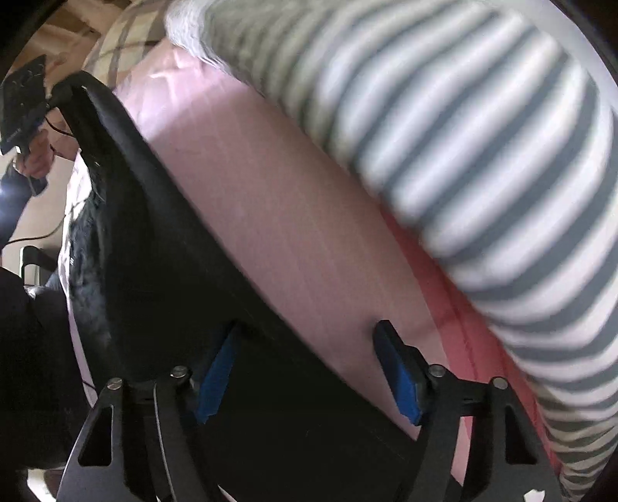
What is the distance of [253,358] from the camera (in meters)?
0.141

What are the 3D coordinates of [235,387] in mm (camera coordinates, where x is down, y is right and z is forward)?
(86, -49, 139)

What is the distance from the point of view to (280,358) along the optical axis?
5.39 inches

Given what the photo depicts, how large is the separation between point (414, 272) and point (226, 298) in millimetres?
118

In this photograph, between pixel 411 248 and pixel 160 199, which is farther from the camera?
pixel 160 199

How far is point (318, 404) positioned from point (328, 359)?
0.104 ft

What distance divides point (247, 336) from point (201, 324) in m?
0.038

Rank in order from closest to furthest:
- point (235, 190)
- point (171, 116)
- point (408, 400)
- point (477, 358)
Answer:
point (408, 400), point (477, 358), point (235, 190), point (171, 116)

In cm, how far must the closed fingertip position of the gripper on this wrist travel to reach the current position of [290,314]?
1.6

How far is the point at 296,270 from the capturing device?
0.460 ft

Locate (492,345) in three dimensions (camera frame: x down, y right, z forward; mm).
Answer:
(51, 109, 103)

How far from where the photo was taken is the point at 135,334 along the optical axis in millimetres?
158

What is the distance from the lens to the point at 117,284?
0.169 m

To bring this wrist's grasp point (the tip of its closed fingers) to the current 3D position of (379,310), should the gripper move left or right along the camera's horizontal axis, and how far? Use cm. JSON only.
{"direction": "right", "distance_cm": 3.7}

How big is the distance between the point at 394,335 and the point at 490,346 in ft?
0.221

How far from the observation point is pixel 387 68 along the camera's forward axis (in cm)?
5.5

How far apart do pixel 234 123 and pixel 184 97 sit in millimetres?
122

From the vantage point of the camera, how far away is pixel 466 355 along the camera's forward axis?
4.20 inches

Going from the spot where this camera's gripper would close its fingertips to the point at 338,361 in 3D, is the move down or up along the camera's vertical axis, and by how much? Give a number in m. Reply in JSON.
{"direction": "down", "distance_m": 0.021}

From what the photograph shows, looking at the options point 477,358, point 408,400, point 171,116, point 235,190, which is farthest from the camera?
point 171,116

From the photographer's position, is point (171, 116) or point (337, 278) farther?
point (171, 116)

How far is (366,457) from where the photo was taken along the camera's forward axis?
0.113m

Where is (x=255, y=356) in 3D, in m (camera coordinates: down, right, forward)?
(0.061, -0.033, 0.140)

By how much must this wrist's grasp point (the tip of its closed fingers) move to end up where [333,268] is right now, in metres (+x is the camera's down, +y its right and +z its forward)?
(-0.032, 0.013, 0.004)

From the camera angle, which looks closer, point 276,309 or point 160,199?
point 276,309

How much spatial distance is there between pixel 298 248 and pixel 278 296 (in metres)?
0.031

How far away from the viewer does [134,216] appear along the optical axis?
0.594 ft
